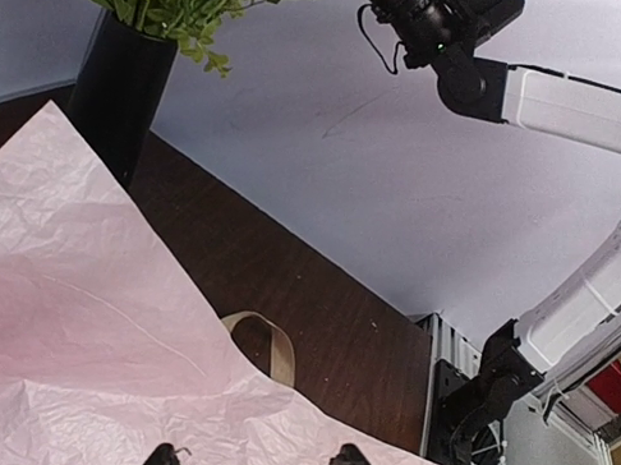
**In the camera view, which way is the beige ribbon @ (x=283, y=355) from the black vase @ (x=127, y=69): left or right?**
right

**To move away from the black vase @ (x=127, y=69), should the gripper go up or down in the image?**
down

